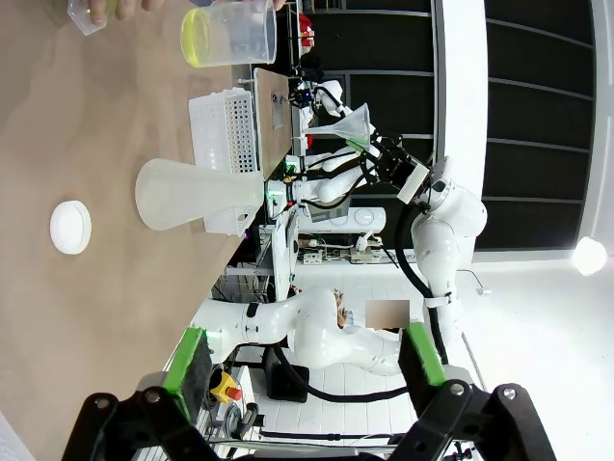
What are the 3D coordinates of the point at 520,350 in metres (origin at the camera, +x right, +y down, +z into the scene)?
(2.402, 1.333, 3.234)

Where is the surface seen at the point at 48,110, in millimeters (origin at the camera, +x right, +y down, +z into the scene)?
(-245, -115, 253)

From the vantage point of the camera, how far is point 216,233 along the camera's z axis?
0.752 metres

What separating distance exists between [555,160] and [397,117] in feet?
8.489

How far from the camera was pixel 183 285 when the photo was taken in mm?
576

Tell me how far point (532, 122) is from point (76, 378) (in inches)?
211.30

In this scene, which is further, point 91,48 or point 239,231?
point 239,231

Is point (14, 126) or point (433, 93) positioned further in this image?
point (433, 93)

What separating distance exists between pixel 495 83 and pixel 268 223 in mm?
3796

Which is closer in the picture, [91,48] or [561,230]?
[91,48]

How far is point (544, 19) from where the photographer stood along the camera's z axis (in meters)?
3.391

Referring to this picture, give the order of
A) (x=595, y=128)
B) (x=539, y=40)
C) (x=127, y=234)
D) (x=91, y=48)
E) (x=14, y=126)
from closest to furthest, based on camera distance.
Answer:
(x=14, y=126) → (x=91, y=48) → (x=127, y=234) → (x=539, y=40) → (x=595, y=128)

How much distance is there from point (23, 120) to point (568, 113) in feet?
18.931

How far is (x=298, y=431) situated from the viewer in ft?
8.604

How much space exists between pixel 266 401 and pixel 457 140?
12.559ft

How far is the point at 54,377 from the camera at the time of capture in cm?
24.9

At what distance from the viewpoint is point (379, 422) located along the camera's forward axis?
267.9cm

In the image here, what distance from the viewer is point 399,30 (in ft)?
12.573

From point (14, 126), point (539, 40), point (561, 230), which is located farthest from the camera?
point (561, 230)

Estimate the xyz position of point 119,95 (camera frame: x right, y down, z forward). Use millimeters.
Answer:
(-236, -170, 373)

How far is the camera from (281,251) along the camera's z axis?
2199 millimetres

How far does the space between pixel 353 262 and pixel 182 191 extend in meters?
4.764

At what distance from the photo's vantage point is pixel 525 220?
185.69 inches
